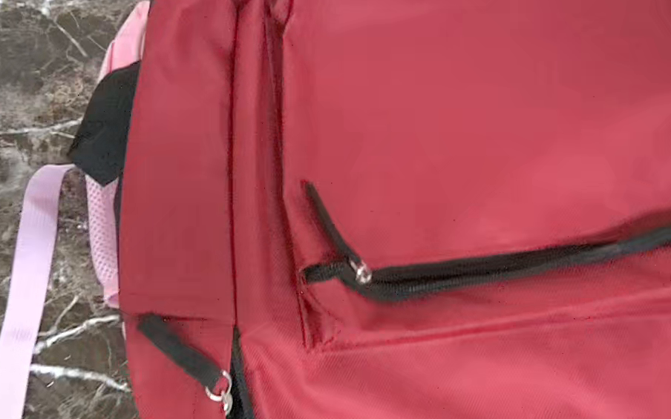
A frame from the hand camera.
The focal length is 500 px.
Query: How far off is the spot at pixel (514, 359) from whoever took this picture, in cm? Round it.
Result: Estimated at 26cm.
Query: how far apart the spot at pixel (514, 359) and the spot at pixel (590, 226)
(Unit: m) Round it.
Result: Roughly 0.08m in a straight line.
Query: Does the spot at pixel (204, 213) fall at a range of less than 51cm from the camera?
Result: yes
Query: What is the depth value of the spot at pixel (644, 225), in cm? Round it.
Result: Its depth is about 29cm.
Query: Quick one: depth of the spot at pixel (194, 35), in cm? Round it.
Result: Around 25cm.
